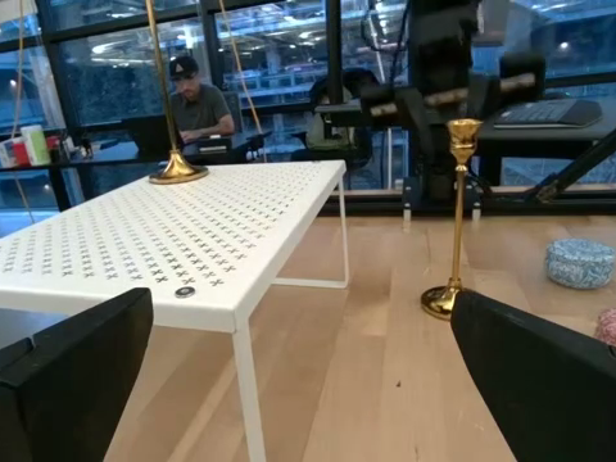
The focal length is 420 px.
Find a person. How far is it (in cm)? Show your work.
Pixel: (190, 104)
Opposite edges: (170, 105), (220, 90)
Size in the image = sqrt((220 - 170)^2 + (105 - 90)^2) = 52 px
Physical size ≈ 35.1 cm
Depth = focal length * physical size / size in the image = 420 * 35.1 / 52 = 283.5 cm
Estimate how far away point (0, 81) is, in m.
3.514
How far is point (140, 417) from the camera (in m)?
0.339
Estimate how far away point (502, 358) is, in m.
0.087
